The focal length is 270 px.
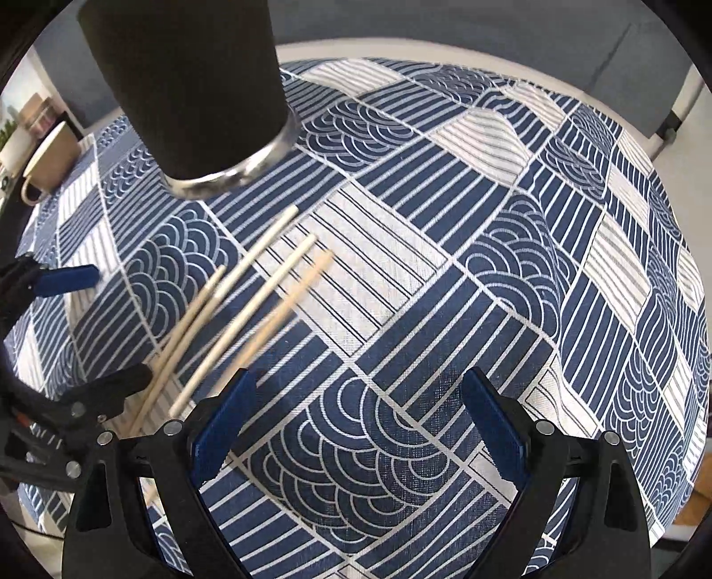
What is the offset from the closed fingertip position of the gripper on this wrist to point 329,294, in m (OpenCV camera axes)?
(-0.014, -0.038, 0.002)

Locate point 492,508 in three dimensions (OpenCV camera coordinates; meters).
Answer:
(0.070, 0.107, 0.095)

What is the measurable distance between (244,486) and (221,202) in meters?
0.162

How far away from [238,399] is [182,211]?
5.24 inches

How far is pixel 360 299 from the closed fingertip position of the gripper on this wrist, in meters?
0.035

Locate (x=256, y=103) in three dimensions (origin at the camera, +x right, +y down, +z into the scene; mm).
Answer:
(-57, -113, 124)

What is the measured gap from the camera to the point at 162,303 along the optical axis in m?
0.130

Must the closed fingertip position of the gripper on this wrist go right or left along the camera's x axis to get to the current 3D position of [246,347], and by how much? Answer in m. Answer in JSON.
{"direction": "left", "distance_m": 0.053}

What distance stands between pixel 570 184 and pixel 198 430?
0.281 meters

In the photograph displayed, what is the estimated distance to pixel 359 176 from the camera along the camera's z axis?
156 mm

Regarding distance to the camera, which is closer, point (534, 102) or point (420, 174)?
point (420, 174)

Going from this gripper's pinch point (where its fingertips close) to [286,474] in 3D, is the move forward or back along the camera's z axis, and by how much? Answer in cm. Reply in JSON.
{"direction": "back", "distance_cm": 2.6}

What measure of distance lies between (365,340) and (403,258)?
0.046m

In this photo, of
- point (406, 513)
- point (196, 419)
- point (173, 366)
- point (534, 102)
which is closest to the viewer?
point (196, 419)

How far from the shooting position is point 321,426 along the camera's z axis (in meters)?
0.112

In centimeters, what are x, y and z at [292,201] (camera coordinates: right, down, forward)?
(-3.7, -5.5, 15.0)

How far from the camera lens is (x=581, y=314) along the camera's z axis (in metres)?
0.128

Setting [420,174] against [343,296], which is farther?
[420,174]

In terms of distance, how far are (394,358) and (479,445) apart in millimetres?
62

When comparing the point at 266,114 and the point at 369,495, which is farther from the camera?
the point at 266,114

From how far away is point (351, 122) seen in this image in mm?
175

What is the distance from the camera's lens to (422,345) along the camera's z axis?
0.406ft

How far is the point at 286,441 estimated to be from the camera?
10.9 centimetres

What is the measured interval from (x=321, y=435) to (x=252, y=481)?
0.141 feet

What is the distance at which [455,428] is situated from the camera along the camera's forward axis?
110mm

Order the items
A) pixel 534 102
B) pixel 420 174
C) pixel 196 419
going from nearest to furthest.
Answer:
1. pixel 196 419
2. pixel 420 174
3. pixel 534 102

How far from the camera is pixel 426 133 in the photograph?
172mm
